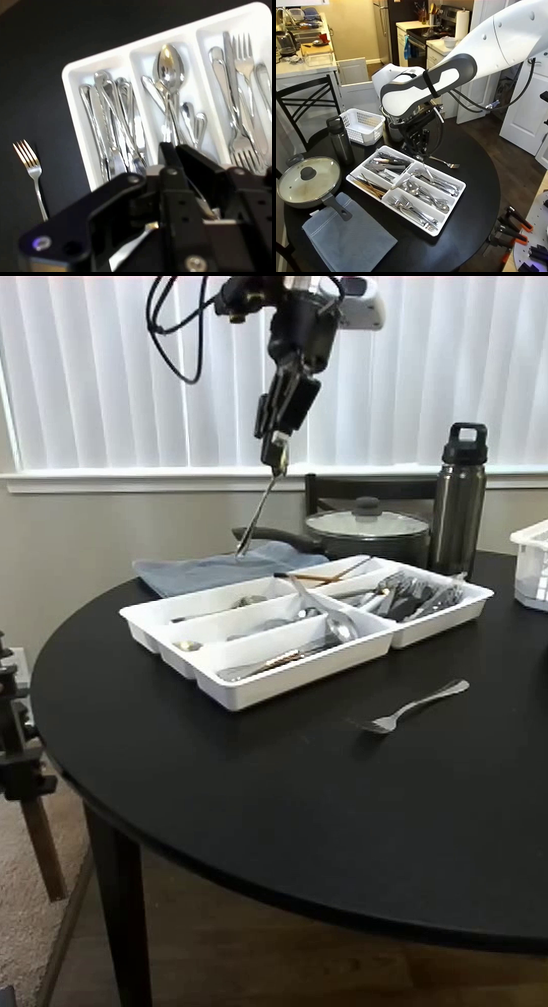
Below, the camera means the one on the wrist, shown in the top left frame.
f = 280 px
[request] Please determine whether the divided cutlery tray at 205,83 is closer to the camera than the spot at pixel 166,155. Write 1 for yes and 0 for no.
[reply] 0
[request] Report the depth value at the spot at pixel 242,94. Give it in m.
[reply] It's 0.391 meters away.
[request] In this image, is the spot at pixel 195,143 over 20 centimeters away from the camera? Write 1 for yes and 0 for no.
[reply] 1
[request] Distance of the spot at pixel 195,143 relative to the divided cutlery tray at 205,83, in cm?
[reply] About 8.5 centimeters.
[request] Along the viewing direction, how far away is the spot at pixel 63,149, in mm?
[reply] The camera is 442 millimeters from the spot at pixel 63,149.
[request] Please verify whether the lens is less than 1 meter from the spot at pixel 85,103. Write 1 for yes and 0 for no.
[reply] 1
